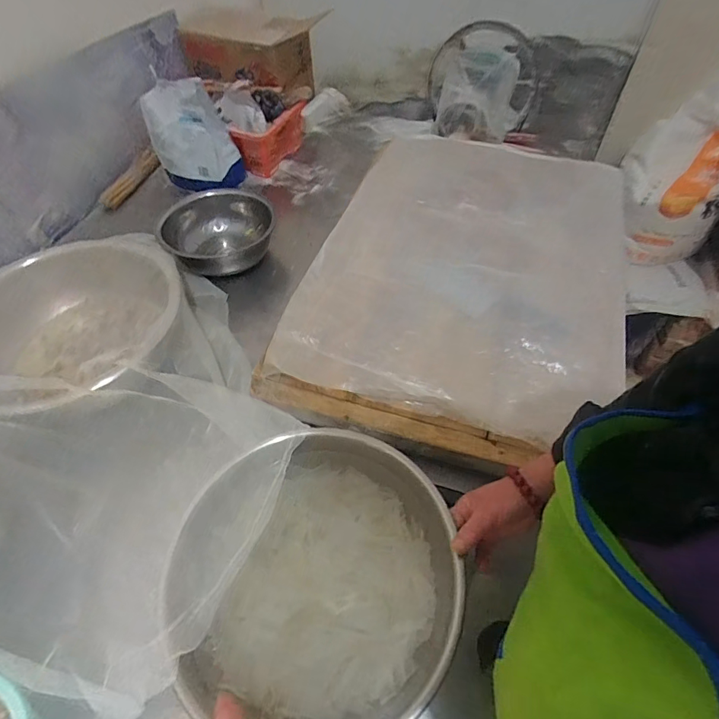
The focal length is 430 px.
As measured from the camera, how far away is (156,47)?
1.265 metres

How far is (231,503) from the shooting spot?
541mm

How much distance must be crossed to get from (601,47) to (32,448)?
1.616 meters

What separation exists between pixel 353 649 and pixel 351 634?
15 millimetres

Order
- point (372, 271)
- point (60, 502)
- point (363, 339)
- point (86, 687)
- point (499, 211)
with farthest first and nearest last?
1. point (499, 211)
2. point (372, 271)
3. point (363, 339)
4. point (60, 502)
5. point (86, 687)

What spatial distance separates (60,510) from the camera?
515 mm

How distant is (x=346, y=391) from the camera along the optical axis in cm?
66.8

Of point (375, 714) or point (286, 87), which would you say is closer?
point (375, 714)

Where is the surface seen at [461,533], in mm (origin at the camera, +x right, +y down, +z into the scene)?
(113, 193, 471)

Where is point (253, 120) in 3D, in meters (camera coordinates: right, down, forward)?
(-0.282, -0.632, 1.128)

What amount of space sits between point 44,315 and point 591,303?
40.21 inches

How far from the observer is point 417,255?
34.94 inches

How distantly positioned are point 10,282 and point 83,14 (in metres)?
1.023

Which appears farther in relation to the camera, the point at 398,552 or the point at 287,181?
the point at 287,181

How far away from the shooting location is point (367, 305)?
782 mm

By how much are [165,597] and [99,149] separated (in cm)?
122.7

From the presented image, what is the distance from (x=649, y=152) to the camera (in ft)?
4.218

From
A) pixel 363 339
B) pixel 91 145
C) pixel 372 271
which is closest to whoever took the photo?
pixel 363 339

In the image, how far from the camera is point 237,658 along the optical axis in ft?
1.551

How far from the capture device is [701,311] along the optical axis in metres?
1.367

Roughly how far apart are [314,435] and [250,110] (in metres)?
0.947

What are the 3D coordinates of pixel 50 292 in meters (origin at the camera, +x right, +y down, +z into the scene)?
(-0.586, -0.128, 0.807)

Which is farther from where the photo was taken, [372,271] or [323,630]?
[372,271]
